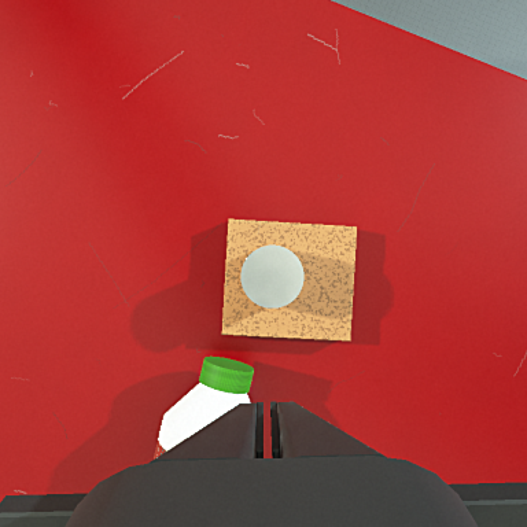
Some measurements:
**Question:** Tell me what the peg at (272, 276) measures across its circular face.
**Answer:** 3.5 centimetres

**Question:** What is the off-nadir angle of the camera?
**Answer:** 2°

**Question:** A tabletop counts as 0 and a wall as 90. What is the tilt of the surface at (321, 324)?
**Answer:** 0°

